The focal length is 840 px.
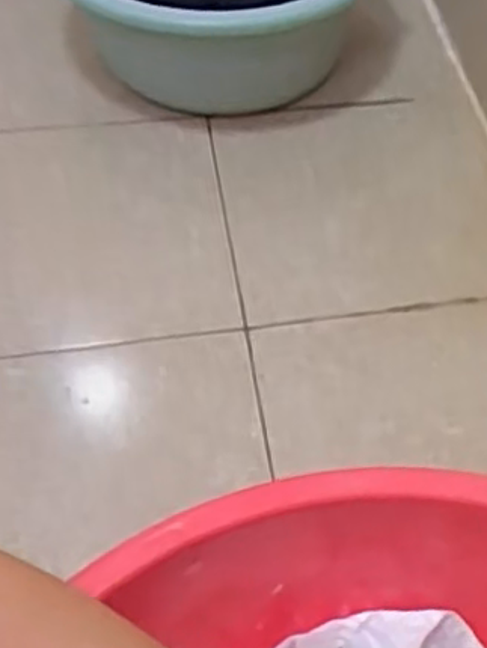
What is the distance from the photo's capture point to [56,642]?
34.1 cm

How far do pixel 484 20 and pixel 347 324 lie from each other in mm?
673

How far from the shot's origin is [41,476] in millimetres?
724

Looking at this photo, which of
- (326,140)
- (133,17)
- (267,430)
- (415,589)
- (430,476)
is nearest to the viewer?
(430,476)

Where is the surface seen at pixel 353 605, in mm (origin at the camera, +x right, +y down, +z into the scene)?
(72, 186, 538)

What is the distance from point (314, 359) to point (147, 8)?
0.372 meters

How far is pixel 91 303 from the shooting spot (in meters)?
0.835

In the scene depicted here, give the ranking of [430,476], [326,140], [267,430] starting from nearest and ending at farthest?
[430,476] < [267,430] < [326,140]

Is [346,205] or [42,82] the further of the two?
[42,82]

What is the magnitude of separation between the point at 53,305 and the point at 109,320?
54mm

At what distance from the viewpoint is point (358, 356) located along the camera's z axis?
0.761 m

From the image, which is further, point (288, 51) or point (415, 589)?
point (288, 51)

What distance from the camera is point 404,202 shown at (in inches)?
36.58

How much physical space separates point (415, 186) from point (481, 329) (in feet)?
0.751

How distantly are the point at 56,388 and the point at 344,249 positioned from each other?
0.322m

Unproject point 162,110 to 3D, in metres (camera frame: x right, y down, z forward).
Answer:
(-0.088, -0.237, 0.993)

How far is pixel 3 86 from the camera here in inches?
40.62

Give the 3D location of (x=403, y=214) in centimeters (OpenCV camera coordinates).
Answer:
(17.4, -11.8, 91.6)

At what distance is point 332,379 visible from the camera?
75.1cm

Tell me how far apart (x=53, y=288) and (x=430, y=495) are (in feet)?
1.627

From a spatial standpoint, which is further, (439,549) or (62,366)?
(62,366)

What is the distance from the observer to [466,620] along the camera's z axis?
0.534 meters

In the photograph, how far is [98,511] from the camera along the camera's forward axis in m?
0.697
